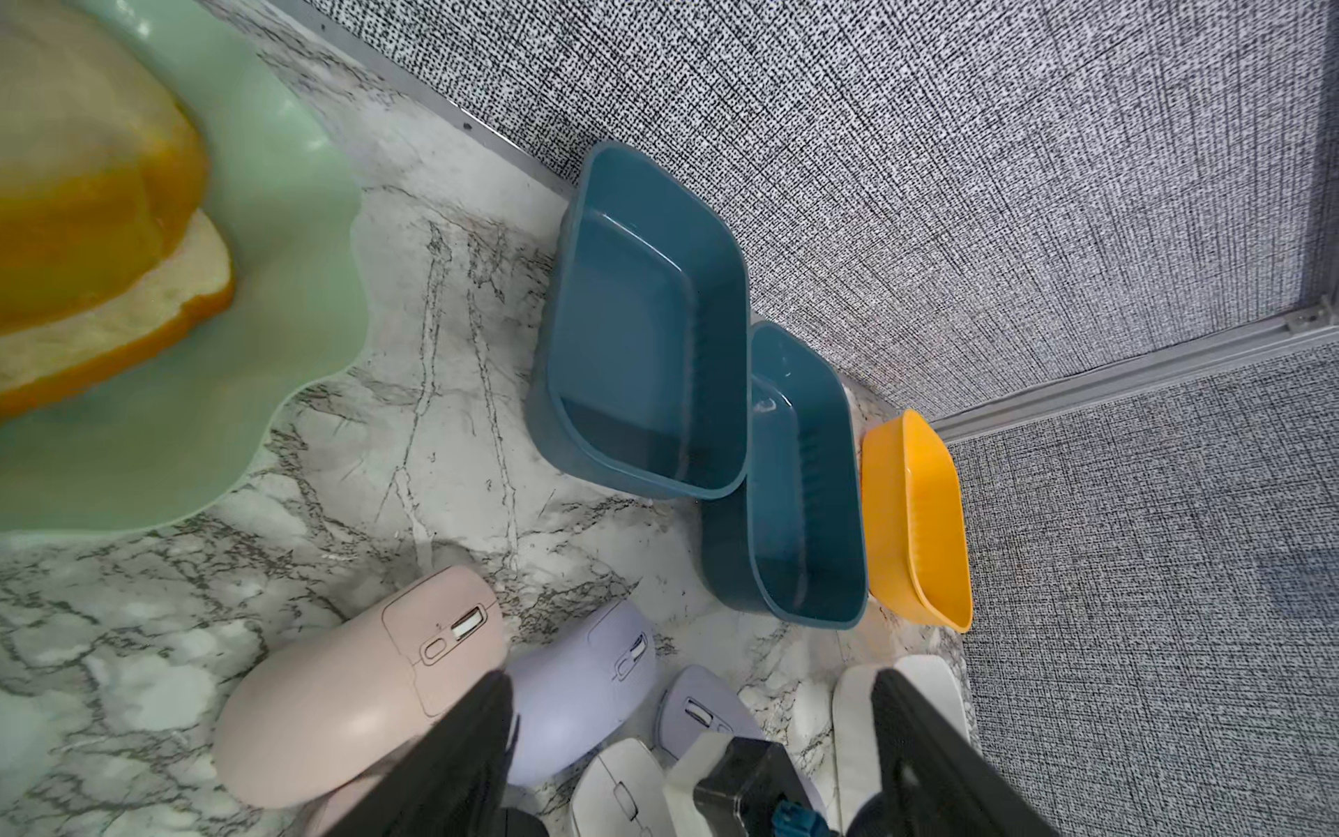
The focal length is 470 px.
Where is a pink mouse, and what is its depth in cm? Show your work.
Pixel: (356, 690)
Edges: (329, 631), (390, 752)
Size in the image = sqrt((390 - 329)**2 + (752 - 631)**2) = 136 px
Physical size ~ 5.3 cm
Distance from the camera = focal length * physical size / size in the image = 470 * 5.3 / 136 = 18.3 cm
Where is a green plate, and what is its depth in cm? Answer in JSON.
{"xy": [183, 455], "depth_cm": 17.2}
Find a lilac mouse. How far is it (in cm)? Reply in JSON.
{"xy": [583, 681], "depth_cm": 25.1}
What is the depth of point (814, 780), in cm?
39.7
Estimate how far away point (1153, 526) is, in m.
0.608
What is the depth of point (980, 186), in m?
0.426
